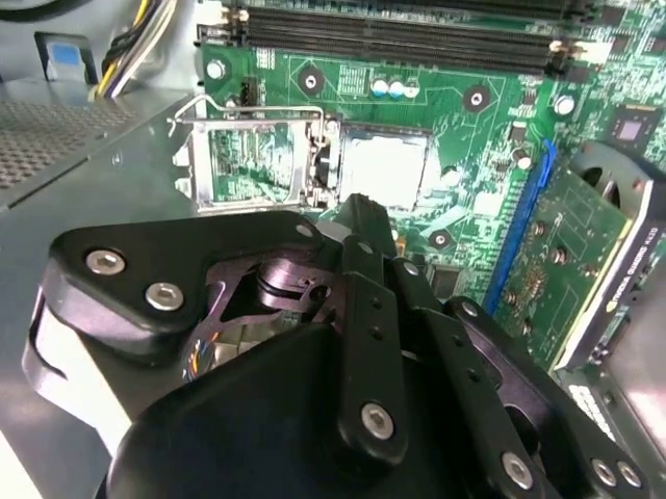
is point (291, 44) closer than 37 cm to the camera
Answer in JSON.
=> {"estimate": true}
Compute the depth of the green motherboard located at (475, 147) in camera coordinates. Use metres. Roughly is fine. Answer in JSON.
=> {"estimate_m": 0.20}
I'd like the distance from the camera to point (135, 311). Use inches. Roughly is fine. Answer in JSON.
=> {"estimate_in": 3}
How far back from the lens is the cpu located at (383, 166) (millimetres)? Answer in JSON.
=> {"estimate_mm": 200}
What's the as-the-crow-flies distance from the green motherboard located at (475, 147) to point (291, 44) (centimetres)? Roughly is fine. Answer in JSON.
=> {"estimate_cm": 10}
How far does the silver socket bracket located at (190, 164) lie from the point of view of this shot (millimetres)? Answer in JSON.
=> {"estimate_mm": 181}
